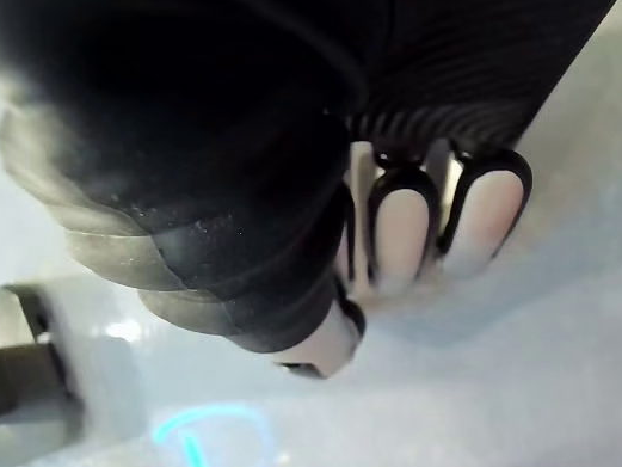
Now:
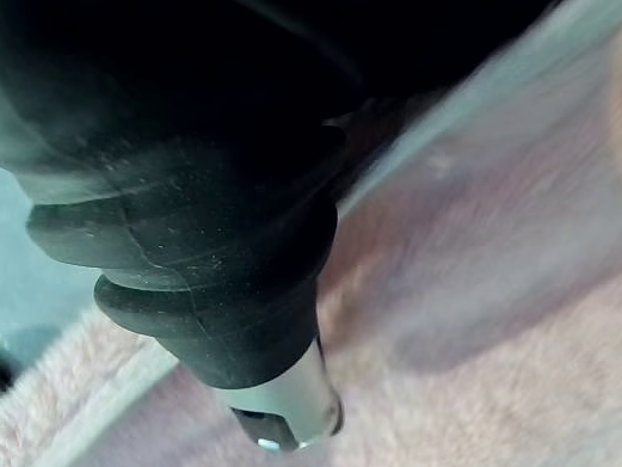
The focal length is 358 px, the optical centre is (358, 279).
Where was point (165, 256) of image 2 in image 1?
on the gripper
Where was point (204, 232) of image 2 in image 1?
on the gripper
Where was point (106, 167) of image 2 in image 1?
on the gripper
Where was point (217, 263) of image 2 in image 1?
on the gripper
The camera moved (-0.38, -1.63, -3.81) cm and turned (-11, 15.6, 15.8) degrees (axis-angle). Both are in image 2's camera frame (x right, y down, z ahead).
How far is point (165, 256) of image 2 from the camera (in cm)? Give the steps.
In image 1: it moves with the camera, so can't triangulate
Depth by eye ~ 5.0 cm
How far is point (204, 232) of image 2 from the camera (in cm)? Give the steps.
In image 1: it moves with the camera, so can't triangulate
Depth by eye ~ 4.9 cm
